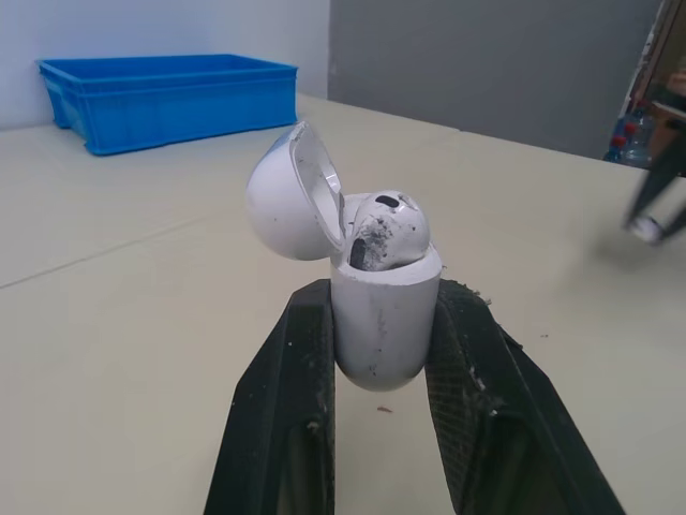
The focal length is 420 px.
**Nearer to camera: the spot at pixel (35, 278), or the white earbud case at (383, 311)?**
The white earbud case at (383, 311)

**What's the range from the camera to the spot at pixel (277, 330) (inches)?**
2.8 in

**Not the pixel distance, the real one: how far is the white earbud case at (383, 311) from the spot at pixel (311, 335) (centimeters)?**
1.3 cm

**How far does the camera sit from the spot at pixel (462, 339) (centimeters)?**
6.7 cm

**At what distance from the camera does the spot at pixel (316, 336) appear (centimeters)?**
6.8 cm

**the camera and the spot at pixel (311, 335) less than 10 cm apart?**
Yes

